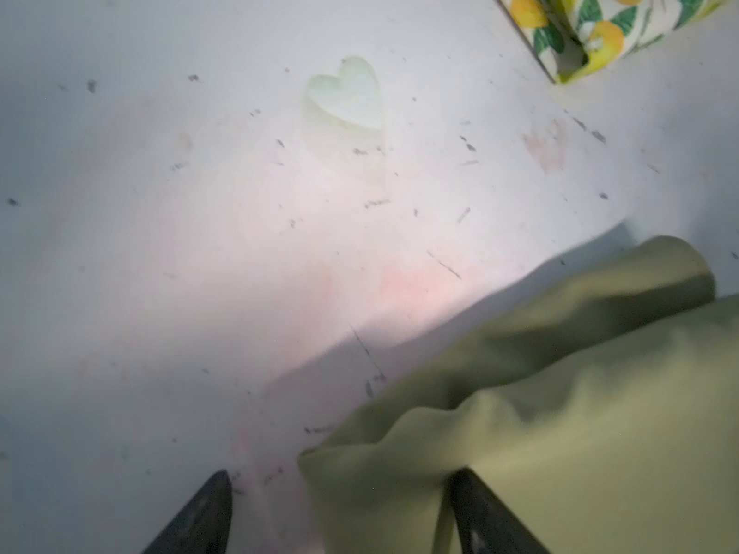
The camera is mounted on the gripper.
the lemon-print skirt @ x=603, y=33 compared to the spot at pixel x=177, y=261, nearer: the spot at pixel x=177, y=261
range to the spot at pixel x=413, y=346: 0.124 m
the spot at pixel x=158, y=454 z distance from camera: 0.087 m
